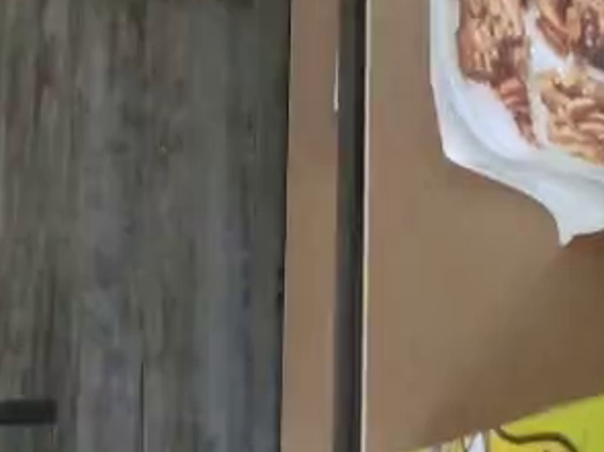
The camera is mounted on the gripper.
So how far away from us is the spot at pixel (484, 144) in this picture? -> In this image, the depth of the spot at pixel (484, 144) is roughly 10 inches.
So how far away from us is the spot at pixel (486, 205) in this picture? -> In this image, the depth of the spot at pixel (486, 205) is roughly 11 inches.
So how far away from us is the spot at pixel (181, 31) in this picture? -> In this image, the depth of the spot at pixel (181, 31) is roughly 42 inches.
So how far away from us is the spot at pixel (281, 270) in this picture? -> In this image, the depth of the spot at pixel (281, 270) is roughly 40 inches.
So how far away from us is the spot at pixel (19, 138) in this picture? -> In this image, the depth of the spot at pixel (19, 138) is roughly 41 inches.
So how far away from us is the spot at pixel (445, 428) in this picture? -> In this image, the depth of the spot at pixel (445, 428) is roughly 11 inches.
